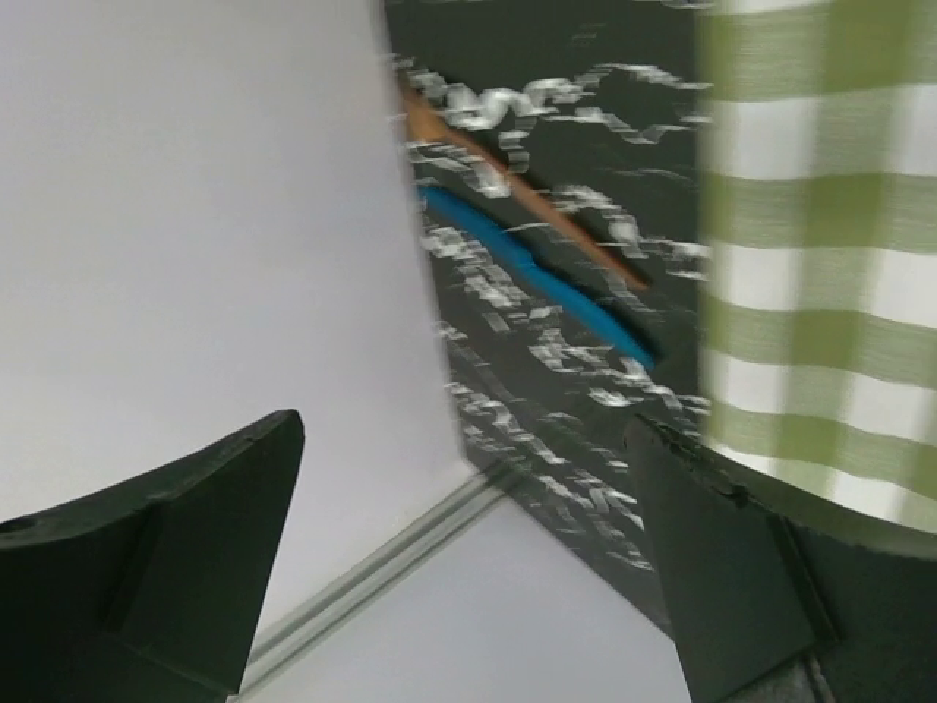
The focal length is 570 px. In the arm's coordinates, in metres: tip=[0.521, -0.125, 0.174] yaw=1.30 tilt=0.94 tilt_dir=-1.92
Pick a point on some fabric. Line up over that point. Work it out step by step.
Fabric: pixel (817, 186)
Where the gripper would land: (767, 253)
Gap right in the image ≈ 0.003 m
Gap up in the image ≈ 0.027 m
Image right, in the arm's axes = (cos(yaw), sin(yaw)) = (cos(1.30), sin(1.30)) = (0.267, 0.964)
Image up, in the arm's axes = (-sin(yaw), cos(yaw)) = (-0.964, 0.267)
Move = gap right * image right + gap up * image up = 0.003 * (0.267, 0.964) + 0.027 * (-0.964, 0.267) = (-0.025, 0.010) m
Goal = tip + move = (0.521, -0.125) + (-0.025, 0.010) = (0.496, -0.115) m
Distance to move = sqrt((-0.025)^2 + 0.010^2) = 0.027 m
Lined up before moving (within 0.02 m)? 0.027 >= 0.02, so no
